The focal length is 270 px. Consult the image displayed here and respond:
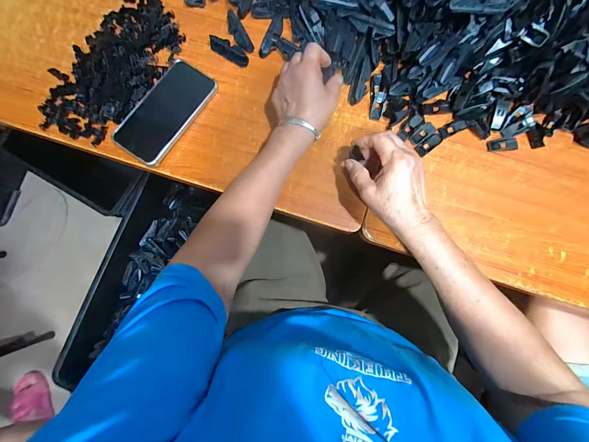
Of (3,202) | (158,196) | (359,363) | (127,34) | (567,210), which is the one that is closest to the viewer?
(359,363)

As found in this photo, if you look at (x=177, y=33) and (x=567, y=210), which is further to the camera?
(x=177, y=33)

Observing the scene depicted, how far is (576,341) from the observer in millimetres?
435

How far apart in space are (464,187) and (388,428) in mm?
329

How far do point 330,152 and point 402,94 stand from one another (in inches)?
5.46

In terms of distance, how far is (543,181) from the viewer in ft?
1.28

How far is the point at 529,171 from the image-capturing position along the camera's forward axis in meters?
0.39

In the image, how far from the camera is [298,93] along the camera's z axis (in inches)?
13.59

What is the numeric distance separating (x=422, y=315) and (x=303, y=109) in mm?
401

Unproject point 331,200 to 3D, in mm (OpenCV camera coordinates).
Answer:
(53, -30, 395)

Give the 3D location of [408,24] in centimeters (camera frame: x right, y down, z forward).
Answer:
(16.6, -28.7, 39.0)

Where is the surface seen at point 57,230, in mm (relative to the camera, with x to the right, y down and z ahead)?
(-906, 35, 1017)

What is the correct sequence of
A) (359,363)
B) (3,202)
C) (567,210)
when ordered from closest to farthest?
(359,363)
(567,210)
(3,202)

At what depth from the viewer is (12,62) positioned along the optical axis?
454mm

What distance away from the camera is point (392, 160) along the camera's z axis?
30.9 centimetres

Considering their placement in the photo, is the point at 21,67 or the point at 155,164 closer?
the point at 155,164

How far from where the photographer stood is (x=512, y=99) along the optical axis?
397 millimetres

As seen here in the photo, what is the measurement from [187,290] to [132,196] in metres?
0.58

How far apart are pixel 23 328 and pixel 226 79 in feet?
4.25

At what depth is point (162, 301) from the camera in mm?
242

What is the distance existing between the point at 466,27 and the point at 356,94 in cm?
18.4

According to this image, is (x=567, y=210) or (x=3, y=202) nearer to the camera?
(x=567, y=210)

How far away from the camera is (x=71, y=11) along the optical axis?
0.47 meters
